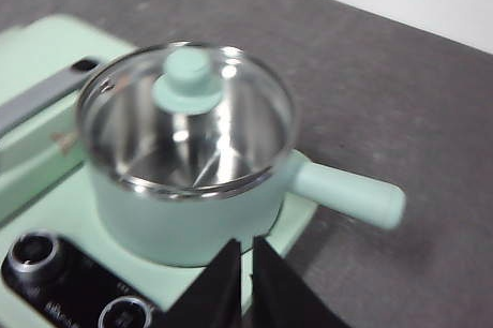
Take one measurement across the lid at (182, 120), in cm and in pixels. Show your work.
Real size ≈ 15.3 cm
Opposite edges: (77, 120), (296, 120)
Apparent size = 296 - 77 = 219 px
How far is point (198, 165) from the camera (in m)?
0.391
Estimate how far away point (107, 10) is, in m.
0.717
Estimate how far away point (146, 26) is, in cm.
69.4
